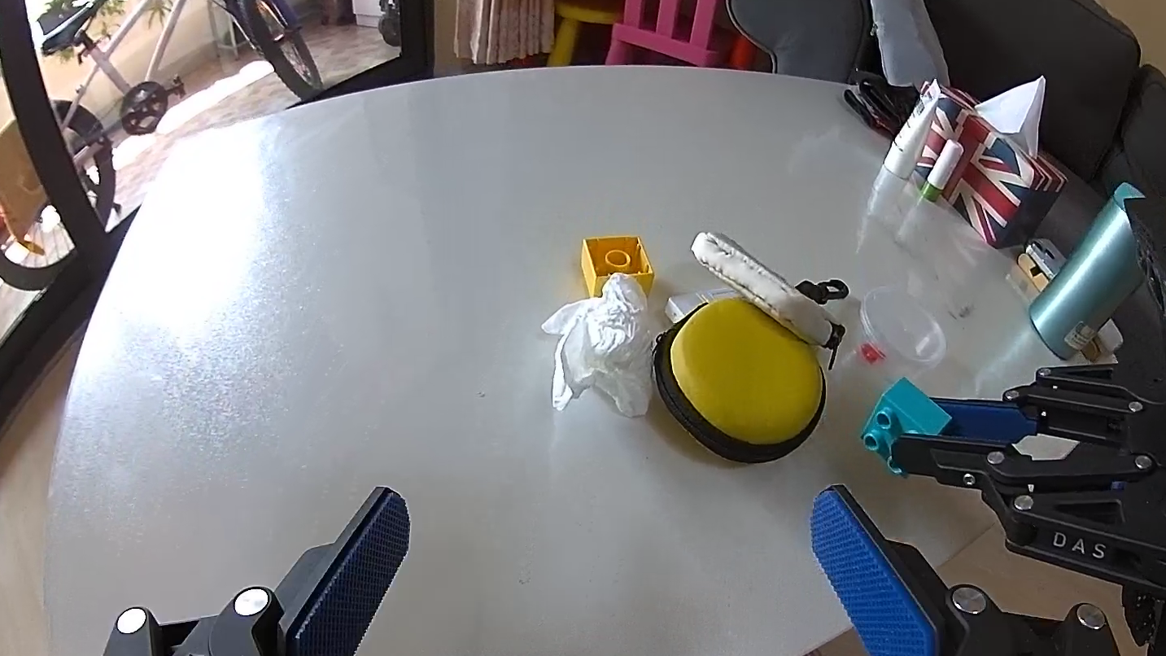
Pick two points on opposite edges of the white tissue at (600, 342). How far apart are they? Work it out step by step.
Real size ~ 4.1 cm
Edge pixels: (559, 339), (652, 347)
Size in pixels = sqrt((652 - 559)**2 + (347 - 339)**2) = 93 px
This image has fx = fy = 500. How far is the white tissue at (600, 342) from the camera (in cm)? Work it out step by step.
Distance from the camera = focal length * real size / size in pixels = 500 * 4.1 / 93 = 22.0 cm
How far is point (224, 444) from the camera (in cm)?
19.1
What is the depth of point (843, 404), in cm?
25.1
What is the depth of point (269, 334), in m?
0.233
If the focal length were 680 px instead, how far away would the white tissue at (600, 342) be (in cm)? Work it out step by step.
Distance from the camera = focal length * real size / size in pixels = 680 * 4.1 / 93 = 30.0 cm
